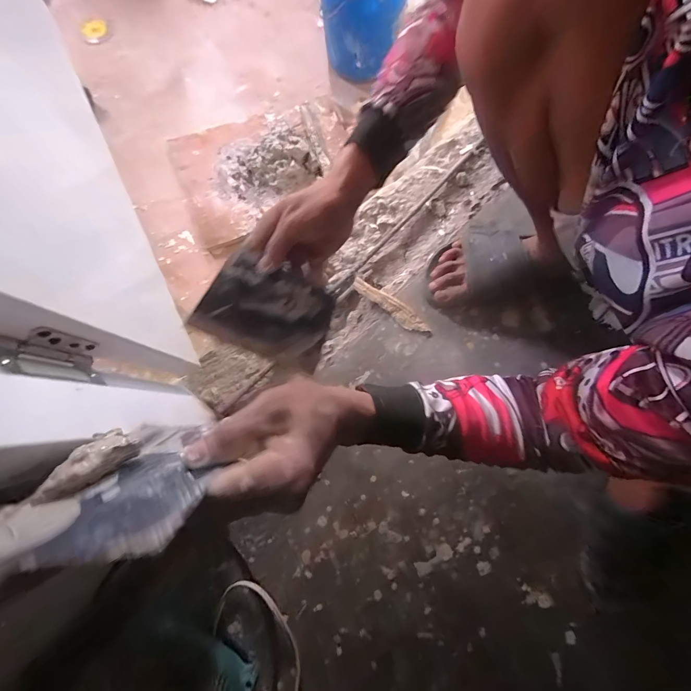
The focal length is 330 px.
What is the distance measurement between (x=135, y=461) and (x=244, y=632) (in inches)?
16.32

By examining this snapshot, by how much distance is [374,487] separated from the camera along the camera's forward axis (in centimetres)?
49.8

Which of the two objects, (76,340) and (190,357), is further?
(190,357)

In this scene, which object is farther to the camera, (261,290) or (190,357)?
(190,357)

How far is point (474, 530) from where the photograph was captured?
485mm

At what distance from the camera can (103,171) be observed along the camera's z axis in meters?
0.840

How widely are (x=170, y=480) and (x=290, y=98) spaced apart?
1.122 meters

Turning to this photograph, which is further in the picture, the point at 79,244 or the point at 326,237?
the point at 79,244

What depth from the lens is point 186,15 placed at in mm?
1021

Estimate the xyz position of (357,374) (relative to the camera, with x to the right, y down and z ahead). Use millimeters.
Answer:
(19, 47, 527)

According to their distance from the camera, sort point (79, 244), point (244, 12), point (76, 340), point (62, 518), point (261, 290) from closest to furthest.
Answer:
point (62, 518) < point (76, 340) < point (261, 290) < point (79, 244) < point (244, 12)

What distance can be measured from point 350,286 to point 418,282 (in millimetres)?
114

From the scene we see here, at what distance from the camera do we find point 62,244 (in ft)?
2.375

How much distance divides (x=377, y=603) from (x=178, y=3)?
5.480 feet

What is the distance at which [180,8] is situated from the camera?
102.7 cm

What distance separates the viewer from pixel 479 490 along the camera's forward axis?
494 mm

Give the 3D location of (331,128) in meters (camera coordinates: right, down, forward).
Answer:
(-0.040, -0.632, 0.950)

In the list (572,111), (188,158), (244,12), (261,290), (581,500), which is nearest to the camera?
(572,111)

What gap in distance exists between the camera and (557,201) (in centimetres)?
33.6

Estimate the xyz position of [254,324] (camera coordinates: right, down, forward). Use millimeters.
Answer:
(-98, -23, 353)

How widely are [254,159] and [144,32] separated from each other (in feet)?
2.054

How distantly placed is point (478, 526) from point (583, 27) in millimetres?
551

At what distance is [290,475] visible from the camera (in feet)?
0.652
